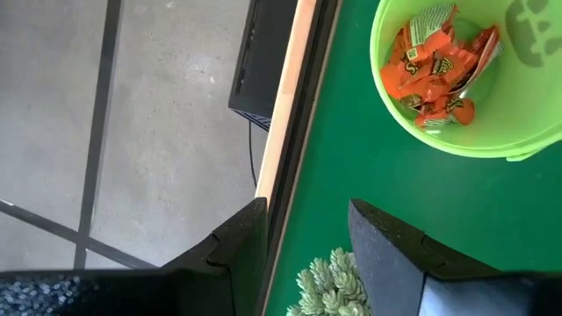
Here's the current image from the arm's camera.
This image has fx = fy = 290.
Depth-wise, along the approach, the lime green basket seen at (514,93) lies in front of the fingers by 14.2 cm.
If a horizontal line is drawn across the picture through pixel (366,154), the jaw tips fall below it.
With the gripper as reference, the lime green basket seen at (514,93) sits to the right.
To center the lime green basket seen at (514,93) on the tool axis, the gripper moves 18.0 cm right and 2.8 cm up.
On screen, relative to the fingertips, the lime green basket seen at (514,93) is higher.
